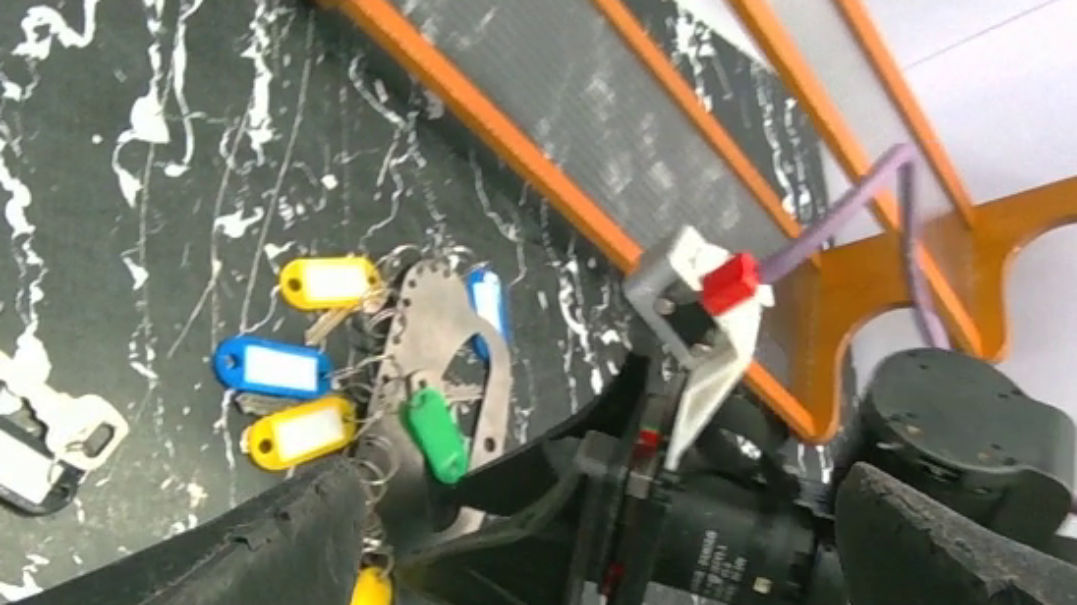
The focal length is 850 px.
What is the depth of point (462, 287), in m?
0.434
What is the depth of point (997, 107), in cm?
82.4
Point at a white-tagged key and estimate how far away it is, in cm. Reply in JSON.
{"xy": [83, 423], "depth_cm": 28.4}
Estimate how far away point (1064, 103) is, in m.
0.786
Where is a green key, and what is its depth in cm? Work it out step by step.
Pixel: (431, 423)
Opposite edges: (416, 394), (459, 478)
Span in pixels = √((459 − 416)² + (478 − 394)²) = 94 px
True span ≈ 4.6 cm
Depth = focal length × true span / span in pixels = 850 × 4.6 / 94 = 41.6 cm
